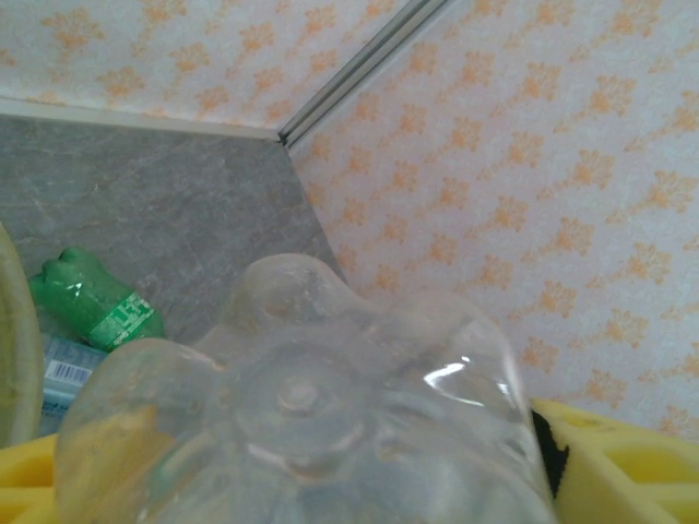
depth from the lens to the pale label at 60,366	13.7 inches.
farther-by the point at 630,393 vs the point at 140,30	4.0 inches.
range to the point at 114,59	20.2 inches.
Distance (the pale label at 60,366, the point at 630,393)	26.9 inches.
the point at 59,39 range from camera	18.0 inches.
